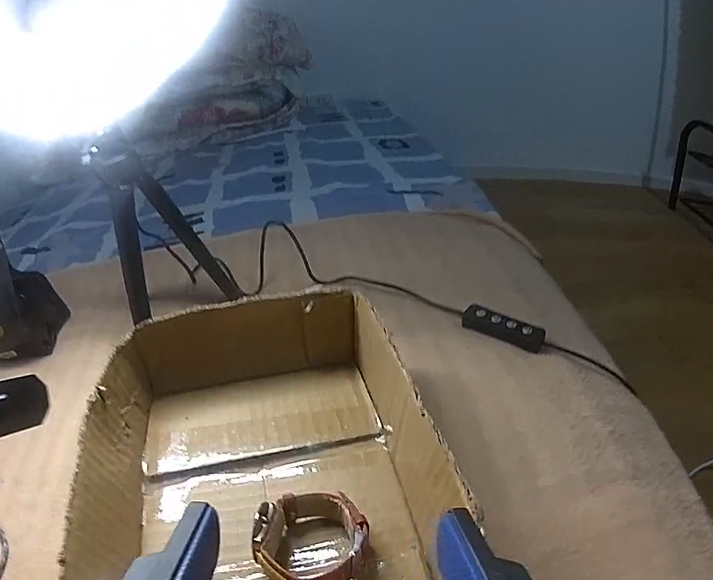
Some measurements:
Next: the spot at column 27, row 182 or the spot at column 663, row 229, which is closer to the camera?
The spot at column 27, row 182 is nearer the lens.

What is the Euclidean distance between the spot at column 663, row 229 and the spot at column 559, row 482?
My estimate is 151.5cm.

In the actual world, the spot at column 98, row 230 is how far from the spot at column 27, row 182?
Estimated: 58.4cm.

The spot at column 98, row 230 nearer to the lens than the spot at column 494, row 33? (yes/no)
yes

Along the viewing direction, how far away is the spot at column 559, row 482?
That's 25.5cm.

